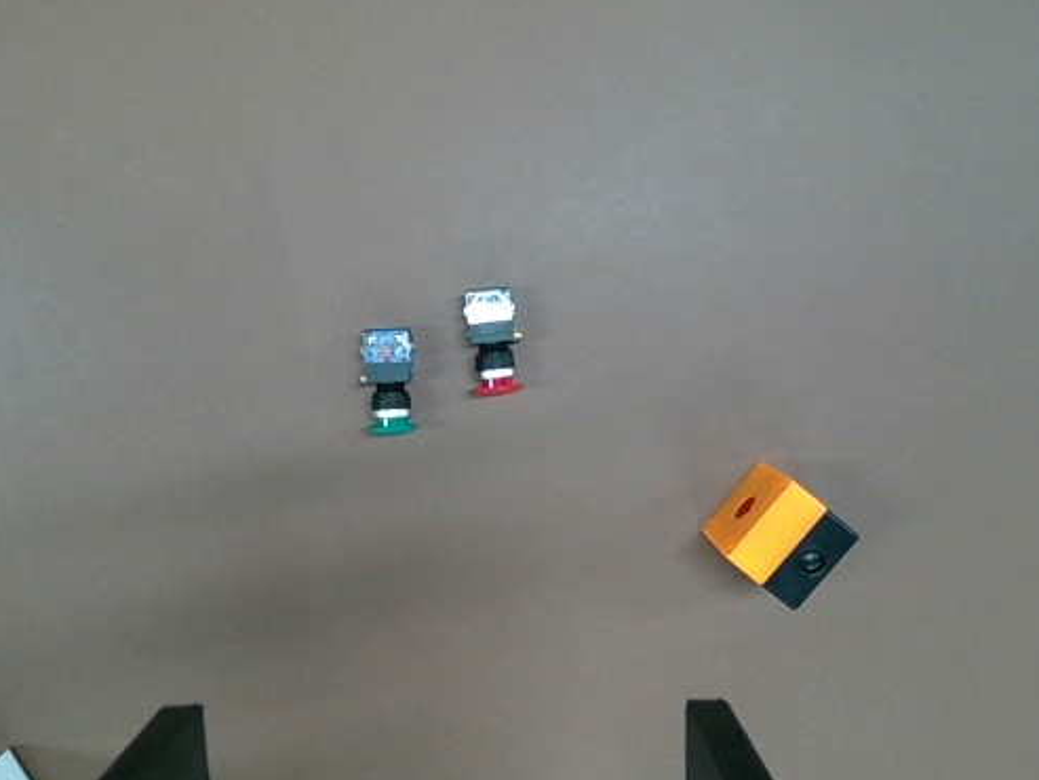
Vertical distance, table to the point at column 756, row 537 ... 7.0 cm
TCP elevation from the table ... 47.5 cm
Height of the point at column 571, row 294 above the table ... 0.0 cm
